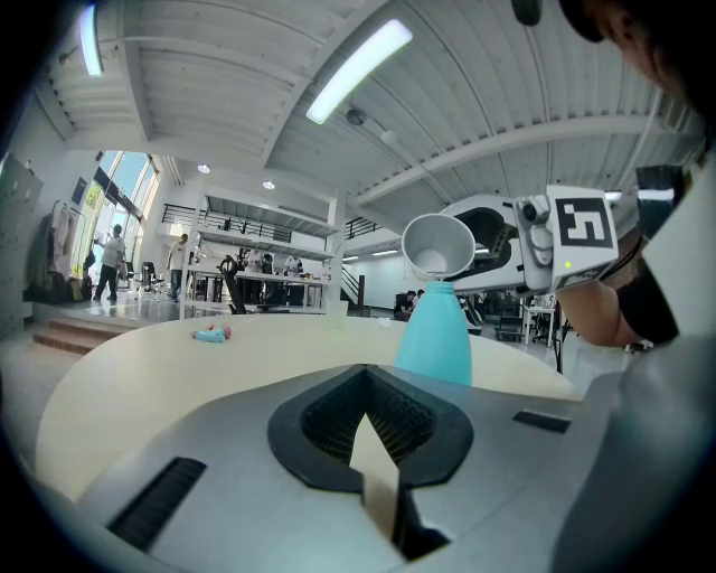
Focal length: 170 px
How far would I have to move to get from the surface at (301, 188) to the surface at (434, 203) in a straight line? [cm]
265.9 cm
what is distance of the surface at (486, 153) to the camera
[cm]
153.3 cm
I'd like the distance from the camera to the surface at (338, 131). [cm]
171.0 cm
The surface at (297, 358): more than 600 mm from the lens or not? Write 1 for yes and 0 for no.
0
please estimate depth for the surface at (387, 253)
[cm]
556.7 cm
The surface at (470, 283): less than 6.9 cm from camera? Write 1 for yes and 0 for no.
0
